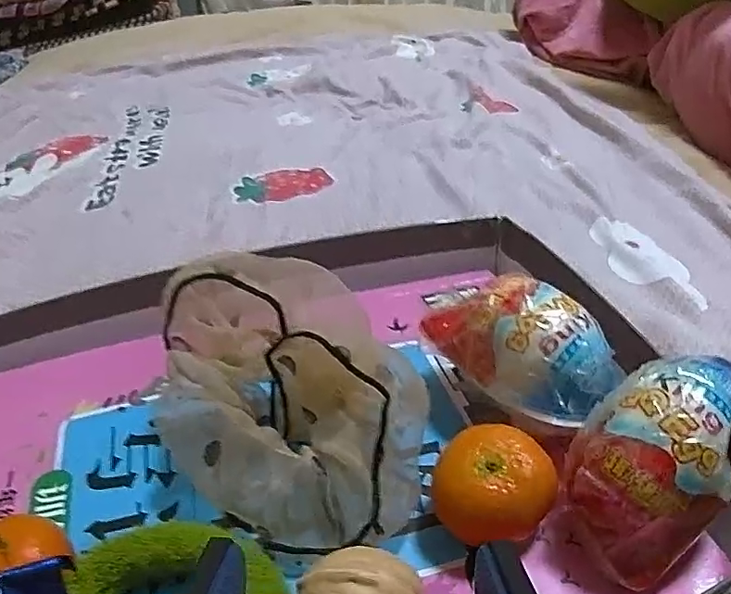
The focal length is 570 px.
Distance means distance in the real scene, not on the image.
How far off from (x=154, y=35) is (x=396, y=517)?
1342 mm

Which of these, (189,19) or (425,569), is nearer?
(425,569)

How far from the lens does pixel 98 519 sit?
180 millimetres

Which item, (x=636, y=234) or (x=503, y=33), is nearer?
(x=636, y=234)

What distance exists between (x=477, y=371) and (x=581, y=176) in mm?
305

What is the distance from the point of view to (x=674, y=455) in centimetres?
13.8

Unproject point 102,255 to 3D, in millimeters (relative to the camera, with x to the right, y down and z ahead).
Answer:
(-171, -33, 347)

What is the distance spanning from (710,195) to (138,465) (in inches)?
17.06

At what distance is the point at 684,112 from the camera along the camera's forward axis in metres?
0.604

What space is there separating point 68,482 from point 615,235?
345mm

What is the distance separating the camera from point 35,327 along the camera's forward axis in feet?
0.843

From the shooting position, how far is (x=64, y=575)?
0.120 m

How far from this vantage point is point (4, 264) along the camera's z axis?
1.113 feet

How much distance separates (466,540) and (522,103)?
53.7cm

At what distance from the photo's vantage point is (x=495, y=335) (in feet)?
0.632

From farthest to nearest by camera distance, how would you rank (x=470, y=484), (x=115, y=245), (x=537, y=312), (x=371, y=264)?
(x=115, y=245), (x=371, y=264), (x=537, y=312), (x=470, y=484)

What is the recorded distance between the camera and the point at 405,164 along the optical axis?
455 millimetres

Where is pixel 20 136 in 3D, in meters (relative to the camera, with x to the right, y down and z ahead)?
(-0.392, -0.204, 0.561)

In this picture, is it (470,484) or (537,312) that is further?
(537,312)

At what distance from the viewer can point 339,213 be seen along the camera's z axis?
384 mm

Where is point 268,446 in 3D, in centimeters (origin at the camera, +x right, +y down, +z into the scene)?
(-3.0, 4.5, 16.7)

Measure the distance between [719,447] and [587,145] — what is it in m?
0.423

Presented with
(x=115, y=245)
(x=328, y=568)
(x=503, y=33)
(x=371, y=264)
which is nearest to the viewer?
(x=328, y=568)
